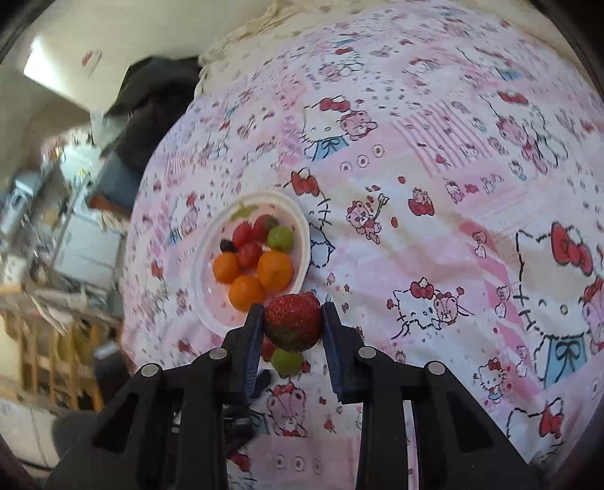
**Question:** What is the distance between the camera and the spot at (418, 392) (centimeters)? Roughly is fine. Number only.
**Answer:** 6

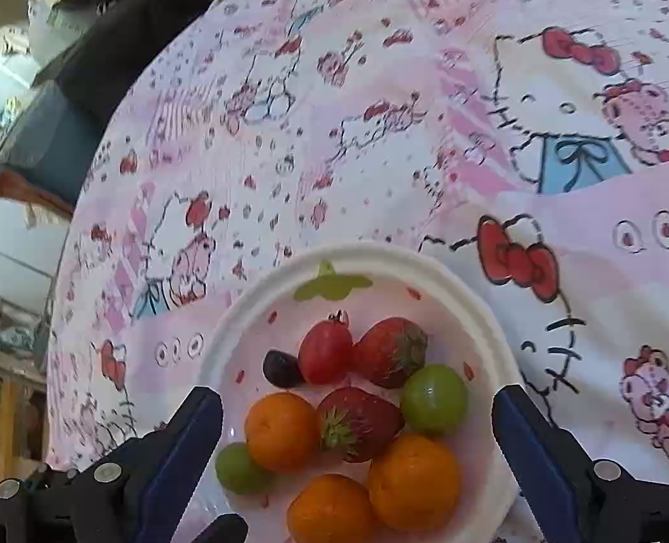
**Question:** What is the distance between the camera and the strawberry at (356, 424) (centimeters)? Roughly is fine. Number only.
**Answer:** 15

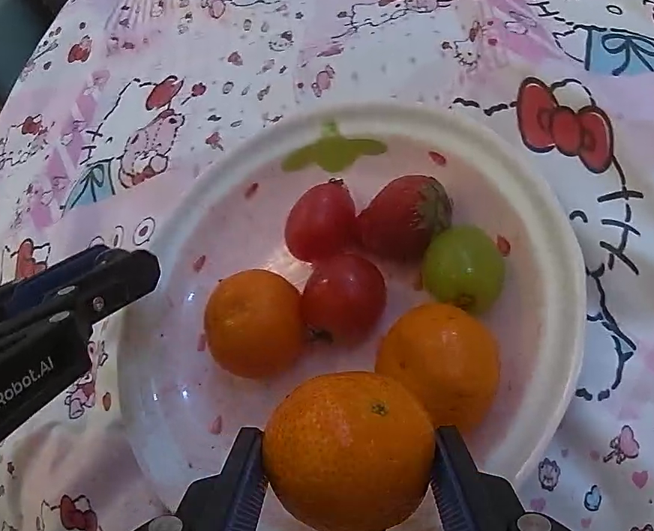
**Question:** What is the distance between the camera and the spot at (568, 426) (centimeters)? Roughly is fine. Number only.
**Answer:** 13

